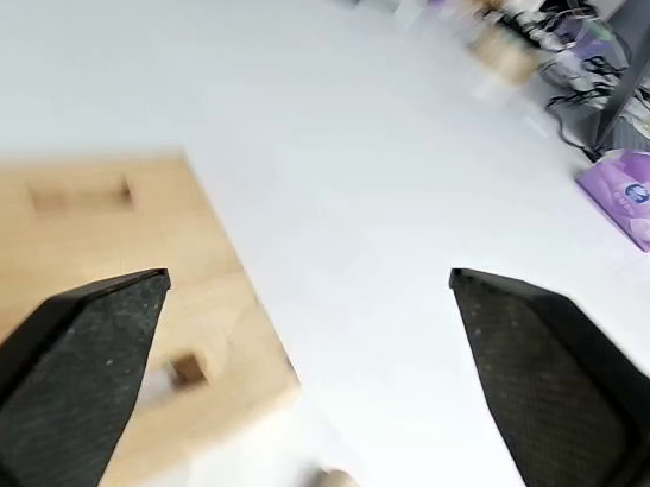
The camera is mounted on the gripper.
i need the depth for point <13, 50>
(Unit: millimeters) It's about 202 millimeters away.
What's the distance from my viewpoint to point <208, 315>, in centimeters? Close to 14.2 centimeters.
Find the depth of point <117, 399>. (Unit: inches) Somewhere near 2.9 inches.
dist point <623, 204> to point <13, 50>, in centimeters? roughly 56.6 centimeters
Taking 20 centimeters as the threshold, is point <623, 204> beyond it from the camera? Yes.
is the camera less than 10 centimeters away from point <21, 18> No.
